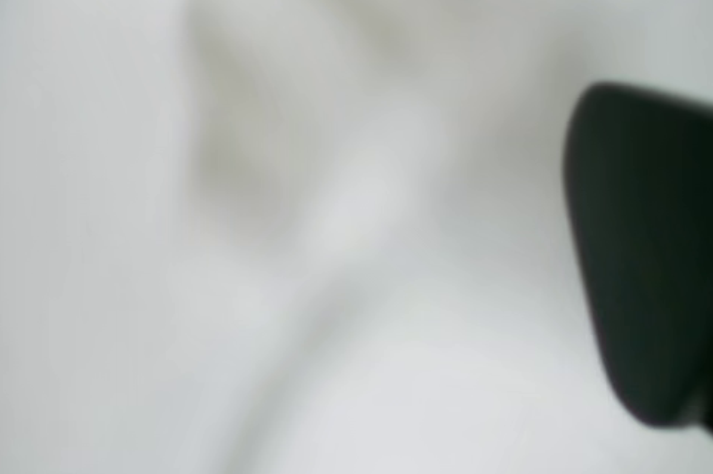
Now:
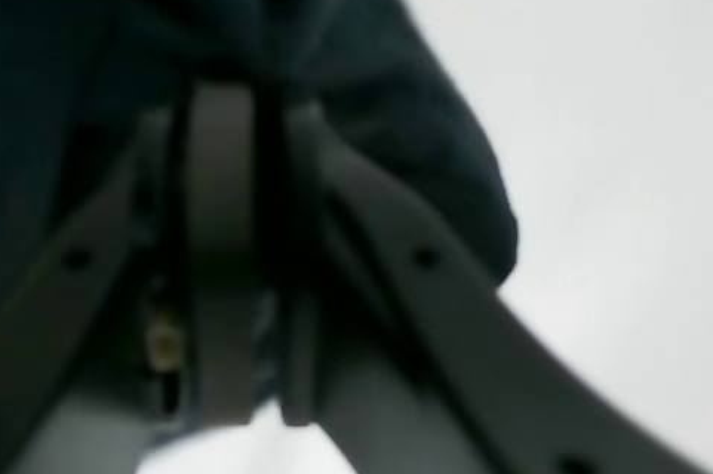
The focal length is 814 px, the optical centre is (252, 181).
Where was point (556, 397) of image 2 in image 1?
on the gripper
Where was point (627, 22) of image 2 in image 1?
out of view
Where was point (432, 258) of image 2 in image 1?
on the gripper
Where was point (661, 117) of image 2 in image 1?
out of view
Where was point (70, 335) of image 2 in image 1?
on the gripper
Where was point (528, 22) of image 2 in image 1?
out of view
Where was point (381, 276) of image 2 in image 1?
on the gripper
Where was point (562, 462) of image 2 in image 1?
on the gripper
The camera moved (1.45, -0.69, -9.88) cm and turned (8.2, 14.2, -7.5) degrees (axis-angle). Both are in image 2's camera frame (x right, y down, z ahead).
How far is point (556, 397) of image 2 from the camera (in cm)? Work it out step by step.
Same point in image 1: it moves with the camera, so can't triangulate
Depth by eye ≈ 6.5 cm
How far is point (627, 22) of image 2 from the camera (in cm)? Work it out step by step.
Same point in image 1: out of view, so can't triangulate
Depth by eye ≈ 26.4 cm
